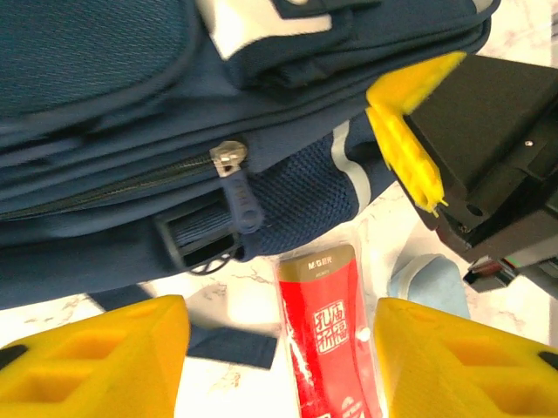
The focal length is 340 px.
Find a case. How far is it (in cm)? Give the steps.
Location: (428, 283)
Edges: (393, 269), (464, 289)
Span in the image = sqrt((464 - 393)^2 + (289 - 269)^2) = 74 px
Physical span ≈ 6.6 cm
Distance = focal length * physical span / span in the image = 340 * 6.6 / 74 = 30.3 cm
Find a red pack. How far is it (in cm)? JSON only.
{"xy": [323, 340], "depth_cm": 26.9}
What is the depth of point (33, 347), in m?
0.065
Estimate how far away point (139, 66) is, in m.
0.123
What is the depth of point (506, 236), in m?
0.107
